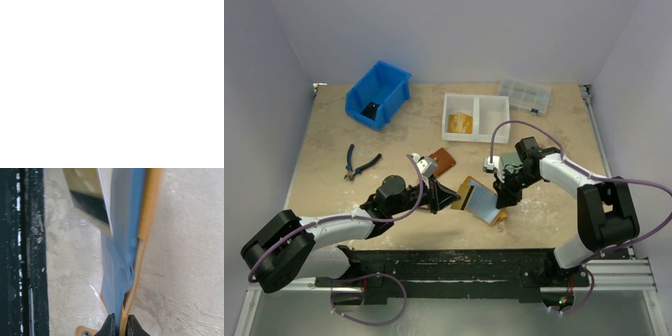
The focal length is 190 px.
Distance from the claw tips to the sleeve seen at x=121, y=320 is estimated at 1.2 inches.
